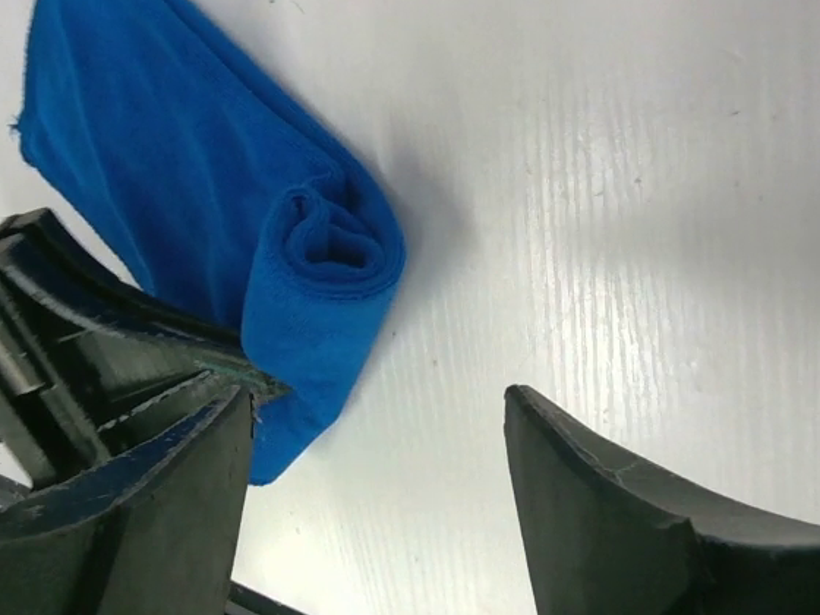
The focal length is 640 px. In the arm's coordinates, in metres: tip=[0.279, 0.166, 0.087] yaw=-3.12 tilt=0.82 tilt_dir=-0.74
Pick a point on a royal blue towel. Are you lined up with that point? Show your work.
Royal blue towel: pixel (237, 207)
Going straight down, the gripper lands at: (530, 307)
Offset right in the picture ≈ -0.135 m
Offset up in the picture ≈ 0.020 m
Picture right, in the arm's axes = (cos(yaw), sin(yaw)) = (cos(-3.12), sin(-3.12)) = (-1.000, -0.022)
Picture up, in the arm's axes = (-sin(yaw), cos(yaw)) = (0.022, -1.000)
Move = offset right × picture right + offset up × picture up = -0.135 × (-1.000, -0.022) + 0.020 × (0.022, -1.000) = (0.135, -0.017) m
Target = tip + move = (0.279, 0.166) + (0.135, -0.017) = (0.414, 0.149) m
Distance to move = √(0.135² + (-0.017)²) = 0.136 m
Lined up (within 0.02 m)? 0.136 ≥ 0.02, so no
